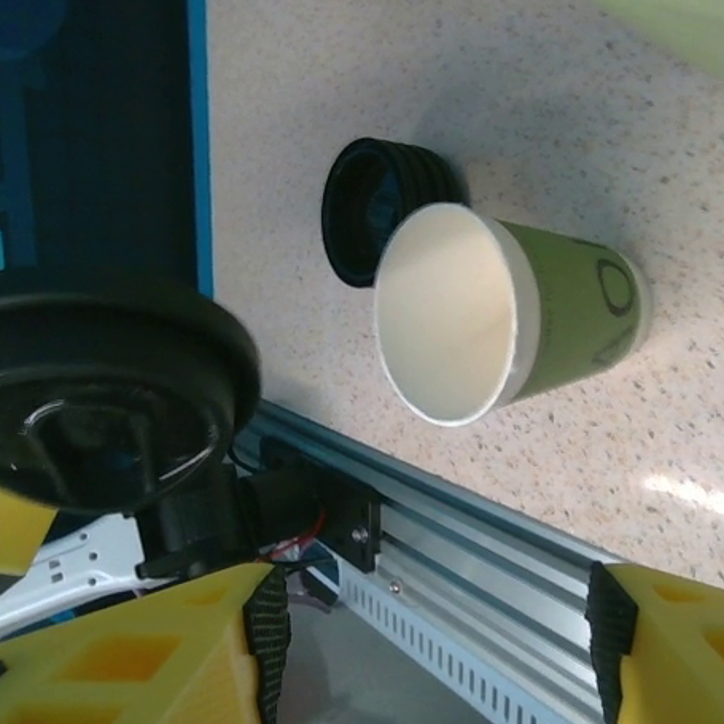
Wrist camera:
**Question:** If the cup at (514,307) were nudged away from the picture's centre line, which way would it travel, left or right?
**Answer:** right

**Question:** Would the held lid at (83,387) have to move rightward in the image to sit directly above or below the cup at (514,307)?
**Answer:** yes

**Question:** If the camera were level and pointing due north, would the held lid at (83,387) be toward the west or east?
**Answer:** west

**Question:** Moving straight from the camera at a steady speed, which of the cup at (514,307) or the held lid at (83,387) would be reached later?
**Answer:** the cup

